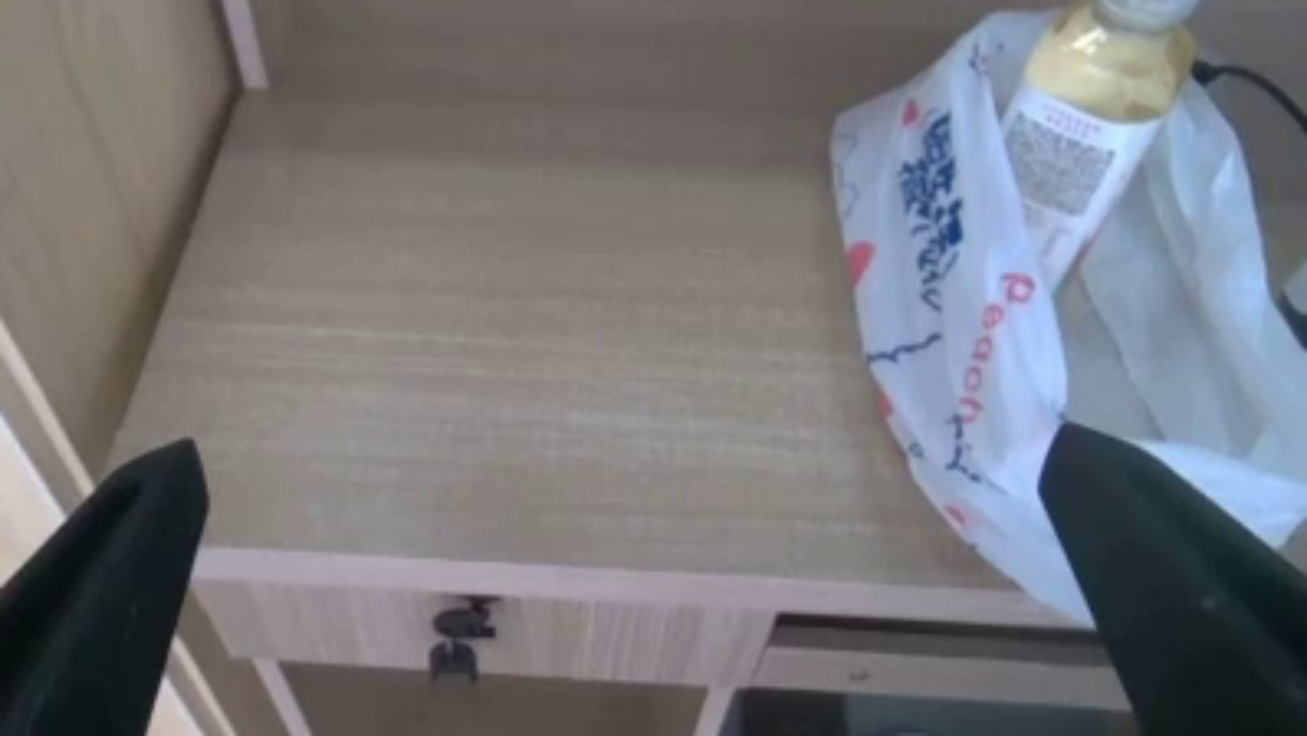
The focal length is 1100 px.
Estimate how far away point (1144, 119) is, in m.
0.443
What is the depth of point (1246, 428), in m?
0.450
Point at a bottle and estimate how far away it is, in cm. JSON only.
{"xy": [1105, 70], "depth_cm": 43.7}
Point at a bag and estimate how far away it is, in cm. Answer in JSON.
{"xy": [1157, 359], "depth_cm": 51.6}
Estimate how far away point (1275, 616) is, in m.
0.097
